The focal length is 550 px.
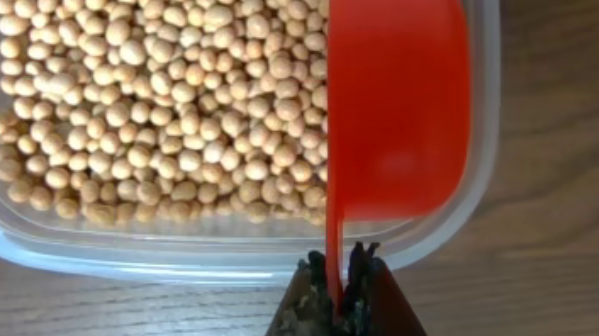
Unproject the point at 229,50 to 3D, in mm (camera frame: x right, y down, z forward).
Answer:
(-21, -36, 169)

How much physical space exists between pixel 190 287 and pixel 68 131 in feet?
0.292

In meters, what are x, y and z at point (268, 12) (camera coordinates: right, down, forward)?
(-0.009, -0.048, 0.168)

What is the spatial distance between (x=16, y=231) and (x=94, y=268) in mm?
25

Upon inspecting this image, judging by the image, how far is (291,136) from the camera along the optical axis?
170 mm

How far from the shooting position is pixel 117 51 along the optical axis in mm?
168

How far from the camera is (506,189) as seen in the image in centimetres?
21.9

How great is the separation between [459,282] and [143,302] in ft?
0.418

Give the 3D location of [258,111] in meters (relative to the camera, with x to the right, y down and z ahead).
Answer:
(-0.012, -0.018, 0.168)

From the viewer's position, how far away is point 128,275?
0.158 meters

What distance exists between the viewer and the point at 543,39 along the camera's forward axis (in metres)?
0.211

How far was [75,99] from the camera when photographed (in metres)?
0.169

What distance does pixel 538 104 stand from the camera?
21.4cm

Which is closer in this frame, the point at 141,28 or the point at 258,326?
the point at 141,28

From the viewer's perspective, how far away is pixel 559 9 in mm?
210

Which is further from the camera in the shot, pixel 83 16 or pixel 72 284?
pixel 72 284

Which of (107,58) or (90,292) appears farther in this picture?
(90,292)

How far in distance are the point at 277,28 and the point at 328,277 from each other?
0.330 ft

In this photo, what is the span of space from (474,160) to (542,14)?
9.9 centimetres

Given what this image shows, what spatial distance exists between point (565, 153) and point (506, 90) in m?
0.035

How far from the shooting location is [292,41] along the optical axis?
16.8 centimetres
